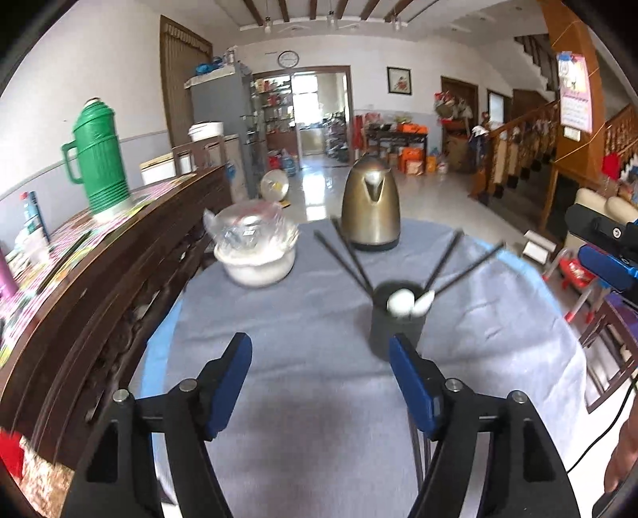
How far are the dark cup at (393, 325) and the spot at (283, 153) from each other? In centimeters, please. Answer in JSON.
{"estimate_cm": 412.9}
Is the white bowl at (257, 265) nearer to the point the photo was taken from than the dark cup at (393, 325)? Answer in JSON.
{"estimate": false}
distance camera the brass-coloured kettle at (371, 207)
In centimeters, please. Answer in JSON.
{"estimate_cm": 52.5}
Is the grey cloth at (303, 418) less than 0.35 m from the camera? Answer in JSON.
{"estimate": true}
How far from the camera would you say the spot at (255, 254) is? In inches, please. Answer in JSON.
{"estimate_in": 17.5}
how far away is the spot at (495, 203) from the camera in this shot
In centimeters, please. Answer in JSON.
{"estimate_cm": 225.9}
